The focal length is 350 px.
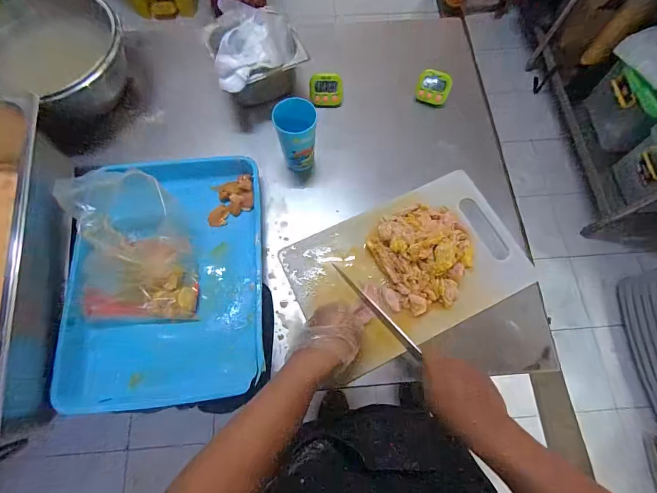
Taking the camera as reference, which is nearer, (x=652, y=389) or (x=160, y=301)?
(x=160, y=301)

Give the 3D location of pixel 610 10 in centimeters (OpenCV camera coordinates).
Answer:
(107.8, -90.3, 133.3)

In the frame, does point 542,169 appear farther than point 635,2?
Yes

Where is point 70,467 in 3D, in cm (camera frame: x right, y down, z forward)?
(-40.5, 34.6, 54.6)

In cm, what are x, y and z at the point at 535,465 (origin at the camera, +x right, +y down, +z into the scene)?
(20.9, 22.1, 35.2)

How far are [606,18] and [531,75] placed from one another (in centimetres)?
37.8

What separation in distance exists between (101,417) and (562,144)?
6.215ft

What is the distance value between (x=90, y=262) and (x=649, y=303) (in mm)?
1672

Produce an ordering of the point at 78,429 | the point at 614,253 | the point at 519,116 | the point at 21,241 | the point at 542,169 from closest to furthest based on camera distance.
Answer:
the point at 21,241 < the point at 78,429 < the point at 614,253 < the point at 542,169 < the point at 519,116

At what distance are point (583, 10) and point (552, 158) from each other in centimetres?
59.1

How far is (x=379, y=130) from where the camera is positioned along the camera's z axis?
2.618 feet

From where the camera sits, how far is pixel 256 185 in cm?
61.9

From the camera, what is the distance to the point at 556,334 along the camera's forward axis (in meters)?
1.503

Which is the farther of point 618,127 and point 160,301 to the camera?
point 618,127

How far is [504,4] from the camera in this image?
1723mm

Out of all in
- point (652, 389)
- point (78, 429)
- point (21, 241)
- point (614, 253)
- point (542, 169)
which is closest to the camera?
point (21, 241)

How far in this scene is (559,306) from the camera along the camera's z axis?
150.7 cm

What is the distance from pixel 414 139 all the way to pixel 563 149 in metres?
1.169

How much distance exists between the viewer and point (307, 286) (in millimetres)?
598

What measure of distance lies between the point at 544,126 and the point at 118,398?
1999 millimetres

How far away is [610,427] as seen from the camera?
4.303ft

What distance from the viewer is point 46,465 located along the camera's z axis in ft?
1.705

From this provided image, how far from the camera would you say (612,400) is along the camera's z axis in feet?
4.326
